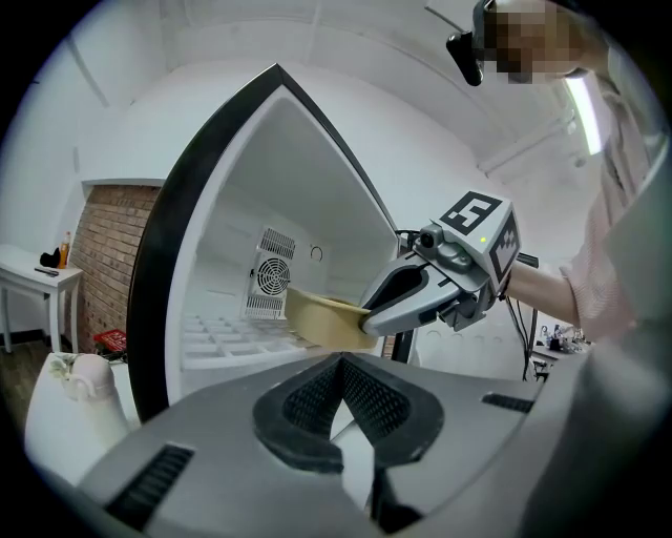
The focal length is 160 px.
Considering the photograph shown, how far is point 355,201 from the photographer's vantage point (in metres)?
0.254

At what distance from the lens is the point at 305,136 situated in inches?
5.58

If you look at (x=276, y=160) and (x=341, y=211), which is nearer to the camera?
(x=276, y=160)

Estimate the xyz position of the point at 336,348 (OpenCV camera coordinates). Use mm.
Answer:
(0, 79, 150)

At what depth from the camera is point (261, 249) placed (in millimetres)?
315

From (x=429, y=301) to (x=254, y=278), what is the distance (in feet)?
0.993

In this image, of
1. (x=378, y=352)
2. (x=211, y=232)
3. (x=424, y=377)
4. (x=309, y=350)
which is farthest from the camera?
(x=378, y=352)

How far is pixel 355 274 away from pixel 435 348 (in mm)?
271

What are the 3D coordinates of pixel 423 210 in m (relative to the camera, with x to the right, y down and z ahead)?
(0.521, -0.357, 0.848)

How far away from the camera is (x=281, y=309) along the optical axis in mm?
365

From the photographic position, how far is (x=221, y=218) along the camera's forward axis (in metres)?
0.238

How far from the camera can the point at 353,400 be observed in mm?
84

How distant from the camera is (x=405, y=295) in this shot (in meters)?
0.150

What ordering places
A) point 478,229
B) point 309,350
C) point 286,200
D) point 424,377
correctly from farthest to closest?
point 286,200 → point 309,350 → point 478,229 → point 424,377

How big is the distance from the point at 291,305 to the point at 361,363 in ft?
0.336

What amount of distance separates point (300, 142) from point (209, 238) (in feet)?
0.699

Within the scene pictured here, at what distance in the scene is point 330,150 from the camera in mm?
161

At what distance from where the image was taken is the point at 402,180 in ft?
2.843

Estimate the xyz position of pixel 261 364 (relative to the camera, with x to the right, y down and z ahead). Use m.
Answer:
(-0.064, 0.081, 0.117)

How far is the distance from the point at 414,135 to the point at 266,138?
145.1 centimetres

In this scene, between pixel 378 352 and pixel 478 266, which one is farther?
pixel 378 352

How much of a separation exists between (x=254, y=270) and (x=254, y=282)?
0.024 meters

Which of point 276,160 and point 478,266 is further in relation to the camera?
point 276,160
